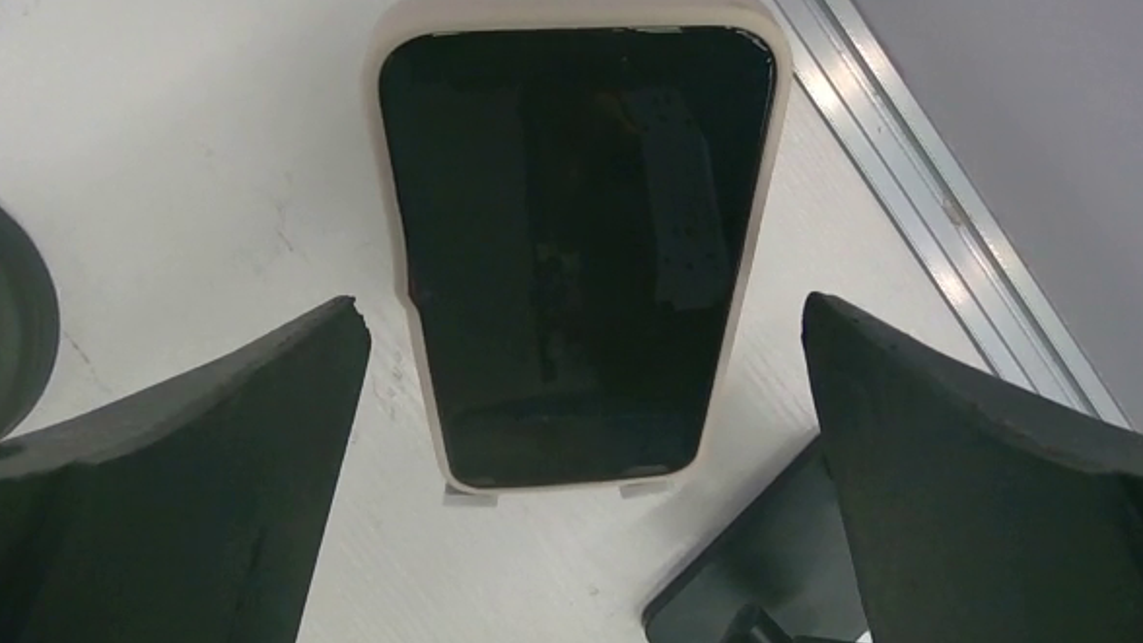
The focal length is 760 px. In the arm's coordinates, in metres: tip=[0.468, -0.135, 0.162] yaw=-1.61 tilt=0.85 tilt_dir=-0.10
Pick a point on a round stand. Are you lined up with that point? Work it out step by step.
Round stand: pixel (12, 300)
Going straight down, the gripper lands at: (579, 298)
Offset right in the picture ≈ -0.200 m
Offset up in the picture ≈ -0.015 m
Picture right, in the arm's axes = (cos(yaw), sin(yaw)) = (cos(-1.61), sin(-1.61)) = (-0.039, -0.999)
Picture up, in the arm's axes = (-sin(yaw), cos(yaw)) = (0.999, -0.039)
Move = offset right × picture right + offset up × picture up = -0.200 × (-0.039, -0.999) + (-0.015) × (0.999, -0.039) = (-0.007, 0.200) m
Goal = tip + move = (0.468, -0.135) + (-0.007, 0.200) = (0.461, 0.065) m
Length of the move = √((-0.007)² + 0.200²) = 0.200 m
Lined up (within 0.02 m)? 0.200 ≥ 0.02, so no
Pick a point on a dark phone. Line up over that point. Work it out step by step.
Dark phone: pixel (578, 168)
Going straight down, the gripper lands at: (579, 298)
Offset right in the picture ≈ -0.001 m
Offset up in the picture ≈ 0.028 m
Picture right, in the arm's axes = (cos(yaw), sin(yaw)) = (cos(-1.61), sin(-1.61)) = (-0.039, -0.999)
Picture up, in the arm's axes = (-sin(yaw), cos(yaw)) = (0.999, -0.039)
Move = offset right × picture right + offset up × picture up = -0.001 × (-0.039, -0.999) + 0.028 × (0.999, -0.039) = (0.028, 0.000) m
Goal = tip + move = (0.468, -0.135) + (0.028, 0.000) = (0.496, -0.135) m
Length of the move = √(0.028² + 0.000²) = 0.028 m
Lined up before moving (within 0.02 m)? 0.028 ≥ 0.02, so no
